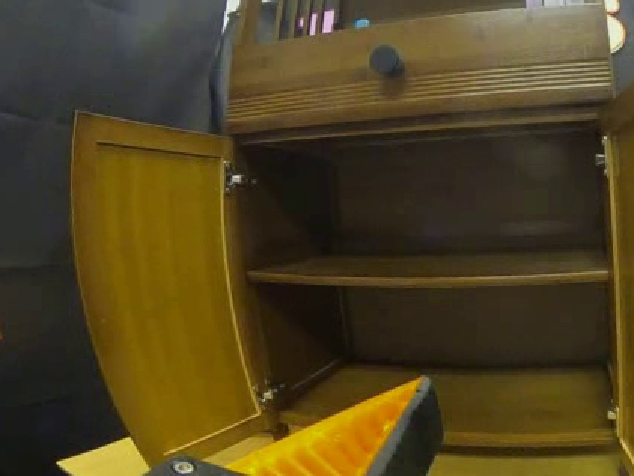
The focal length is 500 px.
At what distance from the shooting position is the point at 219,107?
1619 mm

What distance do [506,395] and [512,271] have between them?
0.326 m

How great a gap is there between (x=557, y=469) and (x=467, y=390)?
23.2 centimetres

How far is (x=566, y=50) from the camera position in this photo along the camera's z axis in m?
0.480

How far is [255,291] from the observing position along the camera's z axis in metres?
0.759

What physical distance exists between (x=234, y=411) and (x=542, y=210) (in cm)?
65.5

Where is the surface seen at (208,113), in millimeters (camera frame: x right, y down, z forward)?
(-405, -449, 1626)

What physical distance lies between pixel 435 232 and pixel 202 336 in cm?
48.4

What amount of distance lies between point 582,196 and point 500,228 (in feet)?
0.536

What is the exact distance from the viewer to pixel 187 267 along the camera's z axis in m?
0.661

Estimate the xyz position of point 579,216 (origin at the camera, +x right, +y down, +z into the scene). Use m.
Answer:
(0.453, -0.037, 0.750)

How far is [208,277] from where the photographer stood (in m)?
0.694

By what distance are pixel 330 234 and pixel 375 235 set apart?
0.295ft

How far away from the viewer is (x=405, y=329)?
3.234ft

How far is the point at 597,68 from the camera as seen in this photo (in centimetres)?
46.2

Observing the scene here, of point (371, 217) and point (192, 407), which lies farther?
point (371, 217)

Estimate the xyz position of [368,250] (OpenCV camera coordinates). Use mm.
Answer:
(102, 28, 964)

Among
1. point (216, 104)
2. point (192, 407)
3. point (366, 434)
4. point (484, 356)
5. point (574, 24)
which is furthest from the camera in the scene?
point (216, 104)

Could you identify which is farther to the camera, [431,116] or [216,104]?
[216,104]

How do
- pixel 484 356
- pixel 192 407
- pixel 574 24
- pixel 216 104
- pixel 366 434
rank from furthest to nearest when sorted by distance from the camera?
pixel 216 104 → pixel 484 356 → pixel 192 407 → pixel 574 24 → pixel 366 434

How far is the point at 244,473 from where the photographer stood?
10.8cm

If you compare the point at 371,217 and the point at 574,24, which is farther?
the point at 371,217

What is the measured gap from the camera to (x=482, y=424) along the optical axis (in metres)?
0.653
